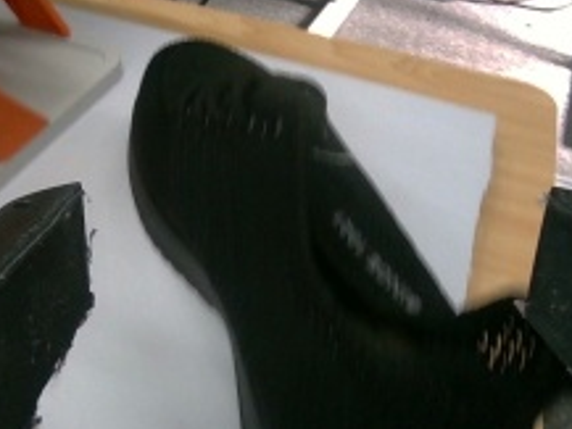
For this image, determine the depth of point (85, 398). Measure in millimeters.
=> 221 mm
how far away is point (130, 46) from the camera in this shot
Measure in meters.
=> 0.389 m
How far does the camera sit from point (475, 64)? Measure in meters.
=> 1.596 m
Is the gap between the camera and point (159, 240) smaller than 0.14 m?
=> No
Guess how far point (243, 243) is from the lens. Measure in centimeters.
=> 19.1 cm
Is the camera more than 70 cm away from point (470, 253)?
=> No
